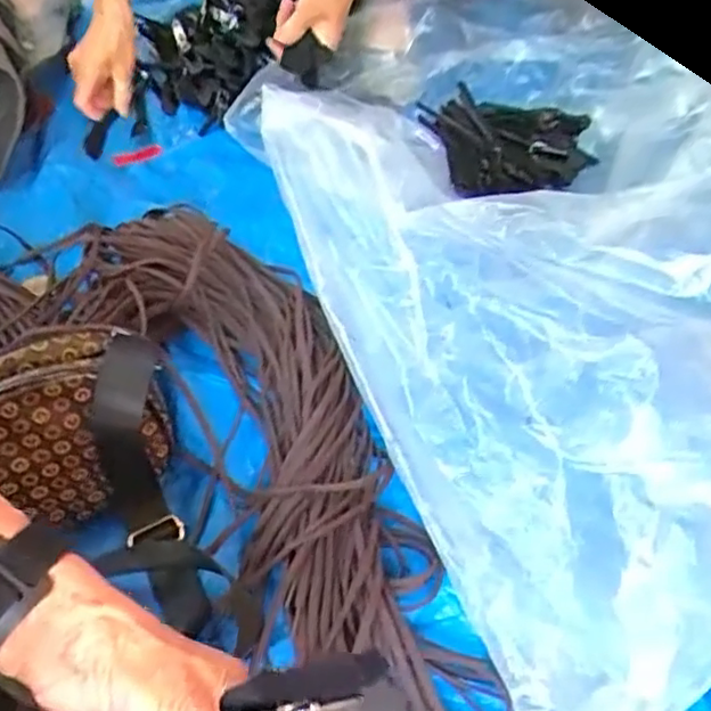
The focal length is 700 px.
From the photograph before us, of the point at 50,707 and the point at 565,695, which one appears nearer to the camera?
the point at 50,707

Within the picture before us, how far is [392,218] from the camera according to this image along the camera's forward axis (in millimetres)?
650

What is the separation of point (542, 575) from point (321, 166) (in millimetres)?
443

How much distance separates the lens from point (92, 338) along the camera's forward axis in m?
0.47

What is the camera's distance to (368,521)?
20.58 inches

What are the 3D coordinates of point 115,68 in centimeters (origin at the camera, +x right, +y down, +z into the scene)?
(-26.4, -31.5, 76.9)

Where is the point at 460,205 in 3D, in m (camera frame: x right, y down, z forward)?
(0.087, -0.124, 0.581)

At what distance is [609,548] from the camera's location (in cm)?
47.5

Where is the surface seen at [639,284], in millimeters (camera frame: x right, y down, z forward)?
(210, -53, 516)

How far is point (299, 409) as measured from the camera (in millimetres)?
570

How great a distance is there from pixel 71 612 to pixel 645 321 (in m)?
0.42

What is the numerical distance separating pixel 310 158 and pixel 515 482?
391 mm

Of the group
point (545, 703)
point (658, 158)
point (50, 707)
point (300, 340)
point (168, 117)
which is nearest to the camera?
point (50, 707)

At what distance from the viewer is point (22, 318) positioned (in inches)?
24.16

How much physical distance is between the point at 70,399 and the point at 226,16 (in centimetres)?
53.5

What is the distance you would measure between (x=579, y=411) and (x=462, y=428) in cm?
8.7

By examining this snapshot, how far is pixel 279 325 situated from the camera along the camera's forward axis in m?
0.62

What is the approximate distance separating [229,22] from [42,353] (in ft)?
1.71

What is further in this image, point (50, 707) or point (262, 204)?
point (262, 204)

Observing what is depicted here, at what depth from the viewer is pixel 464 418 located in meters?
0.53

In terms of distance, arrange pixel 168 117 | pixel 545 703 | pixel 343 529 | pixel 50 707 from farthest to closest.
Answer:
1. pixel 168 117
2. pixel 343 529
3. pixel 545 703
4. pixel 50 707

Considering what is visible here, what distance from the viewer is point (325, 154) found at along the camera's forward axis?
2.312 ft

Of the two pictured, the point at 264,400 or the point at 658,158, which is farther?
the point at 658,158
